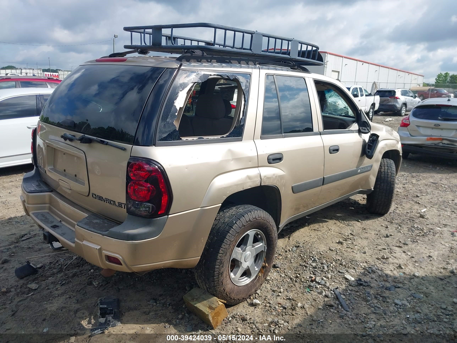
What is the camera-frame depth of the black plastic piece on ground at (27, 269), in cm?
320.7
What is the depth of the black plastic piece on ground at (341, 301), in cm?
300.4
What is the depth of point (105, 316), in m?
2.682
